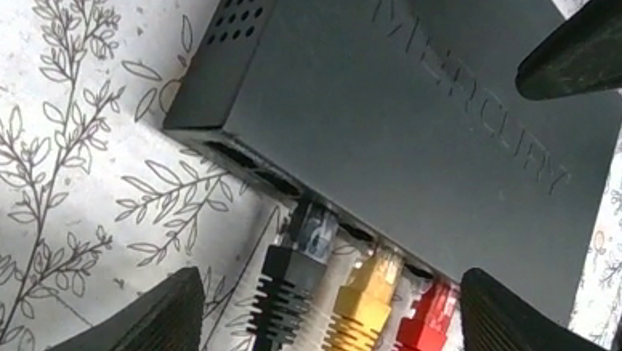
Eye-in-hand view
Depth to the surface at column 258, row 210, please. ~177 mm
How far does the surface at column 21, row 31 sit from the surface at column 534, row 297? ~167 mm
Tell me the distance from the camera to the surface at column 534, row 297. ~220 mm
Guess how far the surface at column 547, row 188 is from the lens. ~223 mm
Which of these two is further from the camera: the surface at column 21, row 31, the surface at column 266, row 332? The surface at column 266, row 332
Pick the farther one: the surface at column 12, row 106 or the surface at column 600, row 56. The surface at column 600, row 56
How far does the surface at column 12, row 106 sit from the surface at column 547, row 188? ~162 mm
